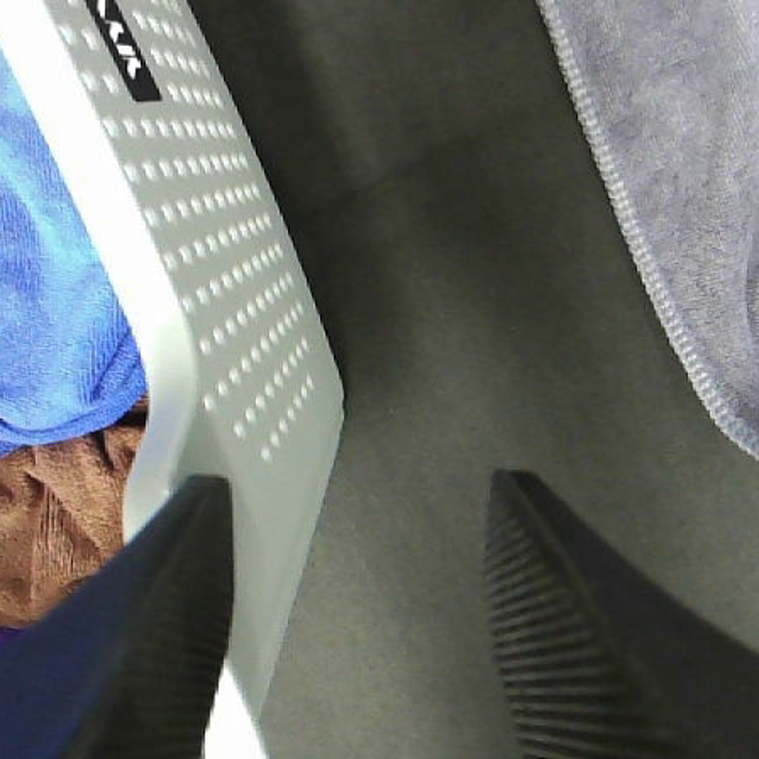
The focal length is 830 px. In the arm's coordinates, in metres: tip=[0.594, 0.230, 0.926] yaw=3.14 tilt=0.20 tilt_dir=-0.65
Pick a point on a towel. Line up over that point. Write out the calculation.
Towel: pixel (732, 72)
Where the gripper would land: (428, 277)
Gap right in the picture ≈ 0.097 m
Gap up in the picture ≈ 0.073 m
Picture right, in the arm's axes = (cos(yaw), sin(yaw)) = (cos(3.14), sin(3.14)) = (-1.000, 0.002)
Picture up, in the arm's axes = (-sin(yaw), cos(yaw)) = (-0.002, -1.000)
Move = gap right * picture right + gap up * picture up = 0.097 * (-1.000, 0.002) + 0.073 * (-0.002, -1.000) = (-0.097, -0.073) m
Target = tip + move = (0.594, 0.230) + (-0.097, -0.073) = (0.497, 0.157) m
Length of the move = sqrt((-0.097)^2 + (-0.073)^2) = 0.121 m
Already lined up (within 0.02 m)? 0.121 >= 0.02, so no
